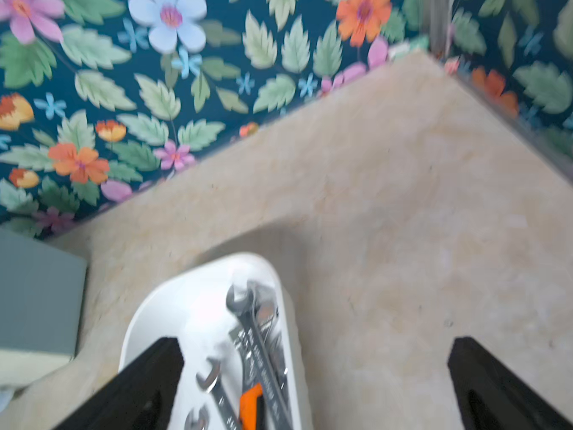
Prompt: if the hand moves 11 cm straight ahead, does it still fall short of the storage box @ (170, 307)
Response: yes

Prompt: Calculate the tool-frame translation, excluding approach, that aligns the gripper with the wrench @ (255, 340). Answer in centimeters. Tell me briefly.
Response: You'd move 4.5 cm to the left and 16.5 cm down.

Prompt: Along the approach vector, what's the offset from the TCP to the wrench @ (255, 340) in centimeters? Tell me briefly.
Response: About 13.3 cm, forward only.

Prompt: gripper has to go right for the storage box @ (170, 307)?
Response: no

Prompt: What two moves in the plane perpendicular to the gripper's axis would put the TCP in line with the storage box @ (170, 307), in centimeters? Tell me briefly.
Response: Go 13.9 cm to the left and 14.9 cm down.

